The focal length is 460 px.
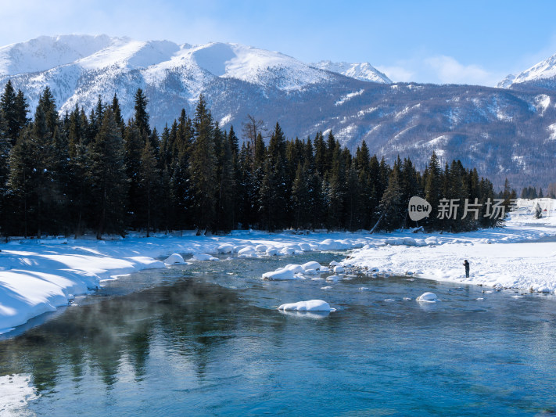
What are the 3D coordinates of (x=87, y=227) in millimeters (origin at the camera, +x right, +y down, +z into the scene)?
(-23891, 2361, 56785)

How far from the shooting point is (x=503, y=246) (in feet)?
183

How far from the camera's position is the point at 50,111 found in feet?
239

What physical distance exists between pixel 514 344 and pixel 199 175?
169ft

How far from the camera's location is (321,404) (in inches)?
473

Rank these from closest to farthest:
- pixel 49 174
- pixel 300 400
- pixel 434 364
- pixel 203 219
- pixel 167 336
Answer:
pixel 300 400 < pixel 434 364 < pixel 167 336 < pixel 49 174 < pixel 203 219

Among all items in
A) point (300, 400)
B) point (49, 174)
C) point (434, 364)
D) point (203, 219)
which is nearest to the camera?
point (300, 400)

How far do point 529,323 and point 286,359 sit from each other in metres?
11.9

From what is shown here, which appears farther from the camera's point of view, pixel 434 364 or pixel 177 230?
pixel 177 230

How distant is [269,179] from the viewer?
72.4 metres

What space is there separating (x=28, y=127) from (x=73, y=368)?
168ft

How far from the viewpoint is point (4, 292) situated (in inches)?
852

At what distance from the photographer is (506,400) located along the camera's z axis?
40.5ft

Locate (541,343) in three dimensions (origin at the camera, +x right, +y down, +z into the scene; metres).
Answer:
(9.87, 5.07, 17.26)

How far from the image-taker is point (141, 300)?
2493cm

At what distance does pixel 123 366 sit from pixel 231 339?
452 cm

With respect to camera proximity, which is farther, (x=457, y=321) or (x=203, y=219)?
(x=203, y=219)

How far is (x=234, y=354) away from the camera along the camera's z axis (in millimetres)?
15855

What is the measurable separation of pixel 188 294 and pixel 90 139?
45675 mm

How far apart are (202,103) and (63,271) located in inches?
1834

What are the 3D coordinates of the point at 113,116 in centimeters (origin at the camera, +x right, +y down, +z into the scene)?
(-2042, -1147, 5623)

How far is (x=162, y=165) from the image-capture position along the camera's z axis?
7159 cm
